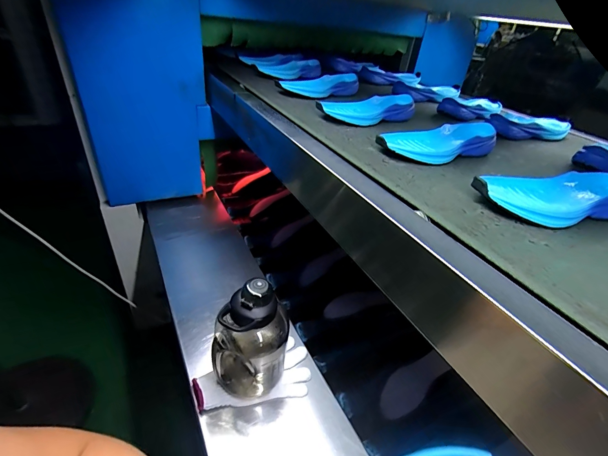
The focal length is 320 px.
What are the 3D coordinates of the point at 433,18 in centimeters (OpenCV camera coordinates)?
(45.6, -73.9, 113.2)

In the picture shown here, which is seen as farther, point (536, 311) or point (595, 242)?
point (595, 242)

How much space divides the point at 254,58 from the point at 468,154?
2.573ft

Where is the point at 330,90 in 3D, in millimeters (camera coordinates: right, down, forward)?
(68, -358, 842)

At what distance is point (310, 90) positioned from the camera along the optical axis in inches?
32.33

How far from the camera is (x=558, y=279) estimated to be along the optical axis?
31.3cm

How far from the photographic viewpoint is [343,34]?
1080 millimetres

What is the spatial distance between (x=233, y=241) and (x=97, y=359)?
86.4cm

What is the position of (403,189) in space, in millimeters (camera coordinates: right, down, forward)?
(138, -53, 443)

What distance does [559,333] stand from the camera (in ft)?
0.814

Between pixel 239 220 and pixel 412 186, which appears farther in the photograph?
pixel 239 220

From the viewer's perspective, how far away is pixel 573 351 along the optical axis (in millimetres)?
237

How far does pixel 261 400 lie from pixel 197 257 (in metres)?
0.442

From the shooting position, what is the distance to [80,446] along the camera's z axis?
0.936 feet

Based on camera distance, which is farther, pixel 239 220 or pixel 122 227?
pixel 239 220

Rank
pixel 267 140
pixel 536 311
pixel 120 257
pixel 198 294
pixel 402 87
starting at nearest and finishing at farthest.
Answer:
pixel 536 311
pixel 267 140
pixel 198 294
pixel 402 87
pixel 120 257

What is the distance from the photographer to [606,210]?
1.378 ft

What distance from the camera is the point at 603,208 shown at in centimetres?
41.1

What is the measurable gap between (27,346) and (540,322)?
5.408 feet

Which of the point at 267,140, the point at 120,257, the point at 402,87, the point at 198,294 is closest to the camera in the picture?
the point at 267,140

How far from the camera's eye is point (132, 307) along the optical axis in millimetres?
1133

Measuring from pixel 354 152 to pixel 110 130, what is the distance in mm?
754

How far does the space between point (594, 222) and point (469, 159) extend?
0.205 metres
